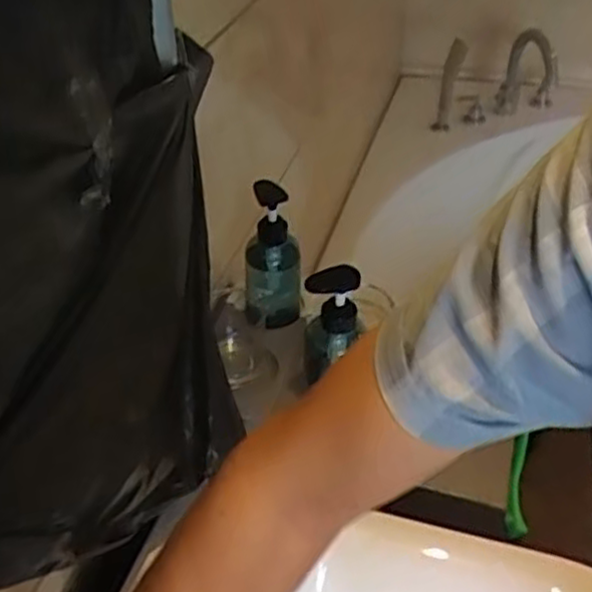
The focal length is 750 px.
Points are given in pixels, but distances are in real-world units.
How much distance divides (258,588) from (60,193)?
243mm

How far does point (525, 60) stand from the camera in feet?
6.562

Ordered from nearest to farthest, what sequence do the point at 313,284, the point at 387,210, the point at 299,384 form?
the point at 313,284 < the point at 299,384 < the point at 387,210

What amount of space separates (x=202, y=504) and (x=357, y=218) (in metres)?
1.382

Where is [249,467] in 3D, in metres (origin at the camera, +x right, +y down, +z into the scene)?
(-0.025, 0.090, 0.401)

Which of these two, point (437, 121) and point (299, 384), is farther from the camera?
point (437, 121)

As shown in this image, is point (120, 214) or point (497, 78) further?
point (497, 78)

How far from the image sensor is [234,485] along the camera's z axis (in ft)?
1.317

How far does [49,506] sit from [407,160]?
1.590 m

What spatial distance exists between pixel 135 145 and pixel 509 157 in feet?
5.191

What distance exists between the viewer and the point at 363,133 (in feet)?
6.874

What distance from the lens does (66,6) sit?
0.427 meters

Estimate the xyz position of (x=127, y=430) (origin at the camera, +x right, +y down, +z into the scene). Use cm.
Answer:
(-11.7, 9.4, 52.7)

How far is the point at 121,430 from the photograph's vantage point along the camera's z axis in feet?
1.697

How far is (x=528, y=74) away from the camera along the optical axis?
2017 mm

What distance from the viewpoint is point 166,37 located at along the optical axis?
1.988ft

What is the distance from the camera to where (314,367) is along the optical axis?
774 millimetres

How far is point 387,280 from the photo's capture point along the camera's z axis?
180.3 centimetres

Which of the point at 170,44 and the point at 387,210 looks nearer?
the point at 170,44

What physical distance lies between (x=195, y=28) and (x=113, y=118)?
1.167 feet

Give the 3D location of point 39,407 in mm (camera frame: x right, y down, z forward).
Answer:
(-151, 66, 441)

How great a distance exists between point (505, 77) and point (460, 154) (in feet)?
1.043

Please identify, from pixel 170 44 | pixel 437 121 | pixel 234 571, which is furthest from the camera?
pixel 437 121
